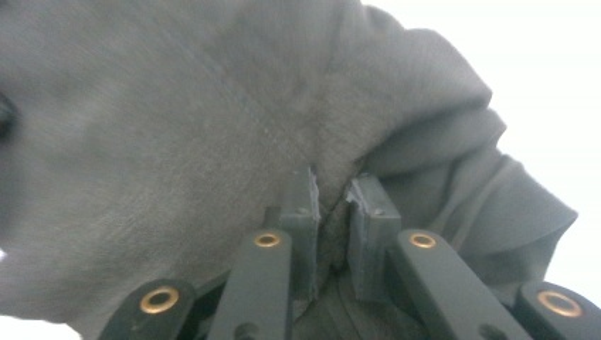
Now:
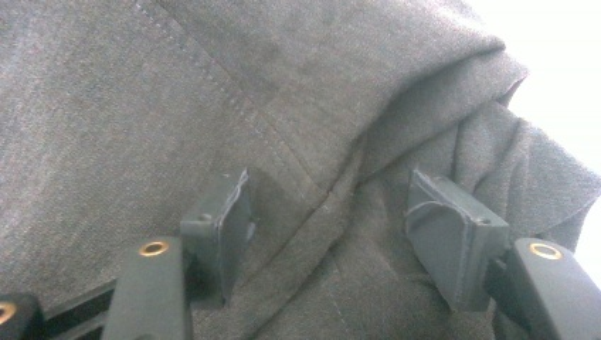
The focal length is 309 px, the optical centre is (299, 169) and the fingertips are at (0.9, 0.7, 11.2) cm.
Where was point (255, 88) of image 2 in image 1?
[286, 118]
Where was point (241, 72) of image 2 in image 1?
[274, 106]
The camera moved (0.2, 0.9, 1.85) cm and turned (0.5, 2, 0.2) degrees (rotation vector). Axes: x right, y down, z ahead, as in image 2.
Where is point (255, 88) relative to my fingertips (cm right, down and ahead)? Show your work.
In image 1: (286, 118)
Lens distortion: small
Corrected for the turn = (286, 118) rotated by (-0.5, -2, -0.2) degrees = (275, 121)
Parallax in y = 121 - 88 = 33 px
Pixels from centre = 121 - 169 = -48 px
Depth = (focal length · move down - pixels from centre · move ahead) / parallax = (309 · 0.9 - (-48) · 1.85) / 33 = (278.1 - (-88.8)) / 33 = 366.9 / 33 = 11.1 cm
Right of the camera = (x - centre x) · depth / focal length = (255 - 299) · 11.1 / 309 = -1.6 cm
Down from the camera = (y - centre y) · depth / focal length = (88 - 169) · 11.1 / 309 = -2.9 cm
Offset = (right, down, depth) - fingertips = (-1.6, -2.9, 11.1) - (0.9, 0.7, 11.2) = (-2.5, -3.6, -0.1) cm
Would closing now pinch that exact spot? no
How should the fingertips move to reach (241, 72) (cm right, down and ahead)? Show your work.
In image 1: (274, 106)
Lens distortion: small
Corrected for the turn = (274, 106) rotated by (-0.5, -2, -0.2) degrees = (263, 109)
Parallax in y = 109 - 72 = 37 px
Pixels from centre = 109 - 169 = -60 px
Depth = (focal length · move down - pixels from centre · move ahead) / parallax = (309 · 0.9 - (-60) · 1.85) / 37 = (278.1 - (-111)) / 37 = 389.1 / 37 = 10.5 cm
Right of the camera = (x - centre x) · depth / focal length = (241 - 299) · 10.5 / 309 = -2.0 cm
Down from the camera = (y - centre y) · depth / focal length = (72 - 169) · 10.5 / 309 = -3.3 cm
Offset = (right, down, depth) - fingertips = (-2.0, -3.3, 10.5) - (0.9, 0.7, 11.2) = (-2.9, -4.0, -0.7) cm
Would closing now pinch that exact spot? no
